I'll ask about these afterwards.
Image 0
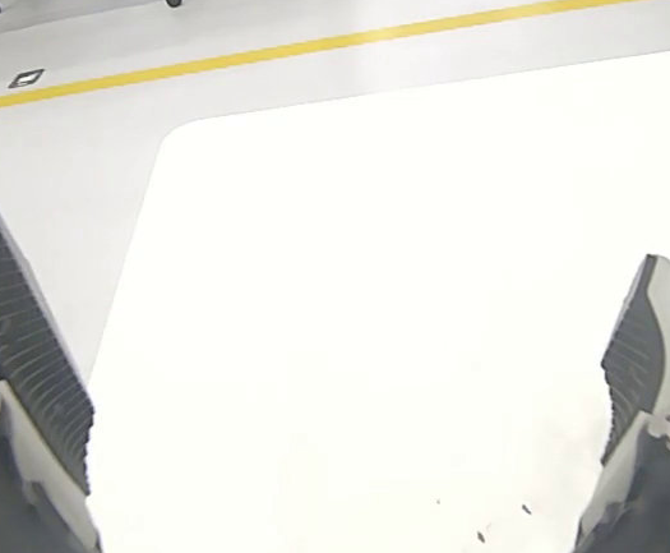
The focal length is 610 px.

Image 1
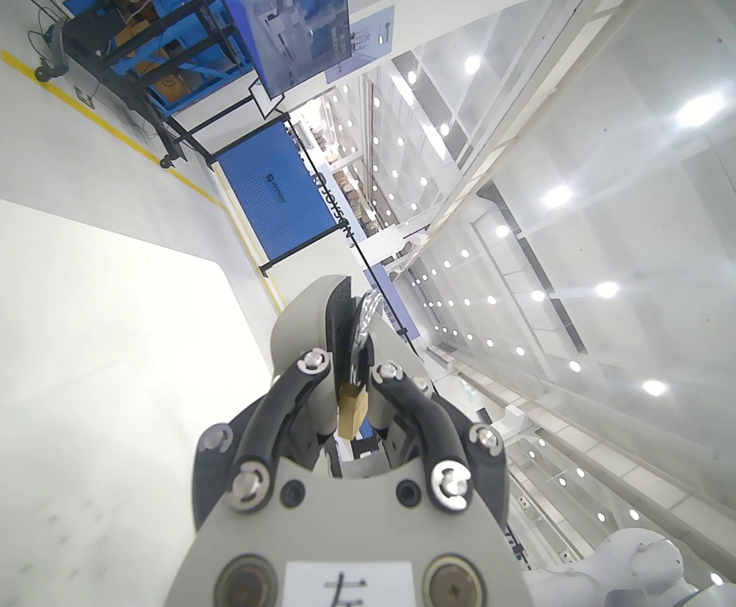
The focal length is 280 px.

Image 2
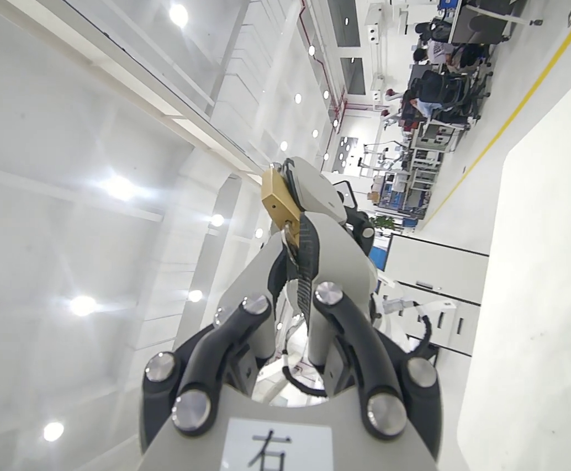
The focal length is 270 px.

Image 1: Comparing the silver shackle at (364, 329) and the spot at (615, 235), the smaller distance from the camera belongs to the silver shackle at (364, 329).
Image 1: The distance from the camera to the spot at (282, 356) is 0.10 m.
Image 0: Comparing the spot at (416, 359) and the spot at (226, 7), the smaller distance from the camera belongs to the spot at (416, 359).
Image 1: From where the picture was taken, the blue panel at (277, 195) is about 3.02 m away.
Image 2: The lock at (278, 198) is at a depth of 0.17 m.
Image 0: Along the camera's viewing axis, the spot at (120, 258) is 1.42 m out.
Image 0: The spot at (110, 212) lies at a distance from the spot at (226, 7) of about 1.13 m.
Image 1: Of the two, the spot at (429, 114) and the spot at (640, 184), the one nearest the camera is the spot at (640, 184).
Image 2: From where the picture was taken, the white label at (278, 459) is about 0.06 m away.
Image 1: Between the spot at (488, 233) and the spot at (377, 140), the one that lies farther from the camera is the spot at (377, 140).
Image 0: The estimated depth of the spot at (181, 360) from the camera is 0.36 m.
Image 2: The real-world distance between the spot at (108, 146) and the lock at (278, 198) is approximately 3.80 m.
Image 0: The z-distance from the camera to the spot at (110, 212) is 1.55 m.
